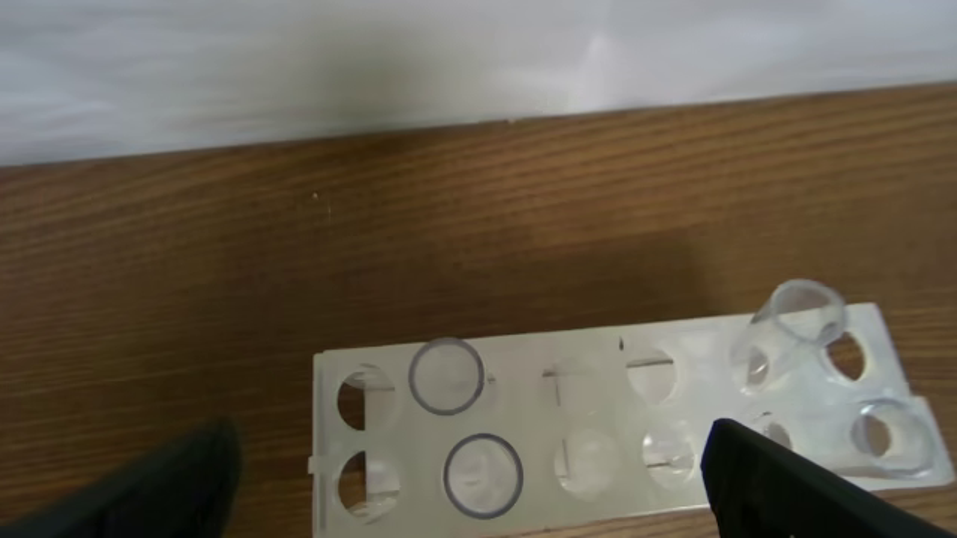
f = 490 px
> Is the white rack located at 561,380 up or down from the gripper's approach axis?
down
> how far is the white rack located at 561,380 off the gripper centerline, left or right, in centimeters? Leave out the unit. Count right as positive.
2.6
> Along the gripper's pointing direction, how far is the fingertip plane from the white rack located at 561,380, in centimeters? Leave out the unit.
4.7
